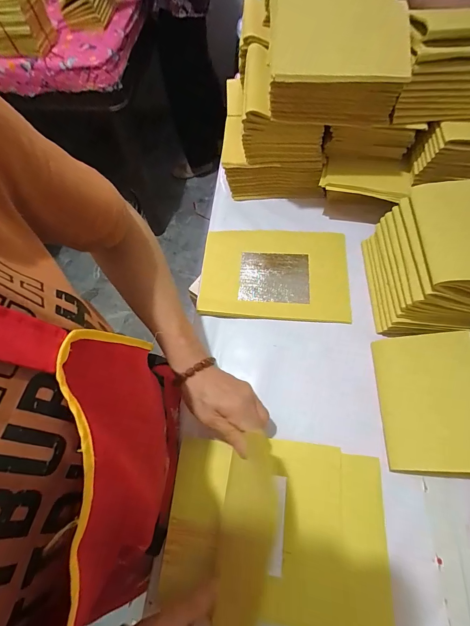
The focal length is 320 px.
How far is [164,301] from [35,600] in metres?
0.246

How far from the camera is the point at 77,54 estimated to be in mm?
1020

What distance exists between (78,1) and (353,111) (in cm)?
115.9

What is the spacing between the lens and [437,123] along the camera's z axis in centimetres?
44.3

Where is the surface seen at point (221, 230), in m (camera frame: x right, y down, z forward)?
(-0.024, -0.145, 0.558)

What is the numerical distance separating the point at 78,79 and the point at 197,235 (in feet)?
2.953

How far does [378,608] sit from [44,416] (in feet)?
1.187

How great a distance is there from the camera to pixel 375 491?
357mm

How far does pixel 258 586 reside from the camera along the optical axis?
0.900 ft

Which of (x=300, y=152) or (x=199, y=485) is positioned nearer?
(x=199, y=485)

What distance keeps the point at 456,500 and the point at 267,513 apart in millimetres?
225

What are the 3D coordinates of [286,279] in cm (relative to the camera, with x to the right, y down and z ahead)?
(8.0, -5.2, 49.9)

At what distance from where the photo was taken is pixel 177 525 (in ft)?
1.121

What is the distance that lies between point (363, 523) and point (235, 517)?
146 mm

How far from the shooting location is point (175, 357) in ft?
1.128

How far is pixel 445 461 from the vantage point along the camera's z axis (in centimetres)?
35.5

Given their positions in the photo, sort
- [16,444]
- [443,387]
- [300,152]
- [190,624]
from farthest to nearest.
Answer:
1. [300,152]
2. [443,387]
3. [190,624]
4. [16,444]

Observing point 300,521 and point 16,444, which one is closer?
point 16,444

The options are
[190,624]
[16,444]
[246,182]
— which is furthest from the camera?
[246,182]

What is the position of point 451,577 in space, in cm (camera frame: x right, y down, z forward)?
(22.4, 27.5, 33.2)

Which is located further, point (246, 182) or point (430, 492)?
point (246, 182)

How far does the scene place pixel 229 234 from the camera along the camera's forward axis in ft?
1.780

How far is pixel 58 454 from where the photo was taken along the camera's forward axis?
0.167 m
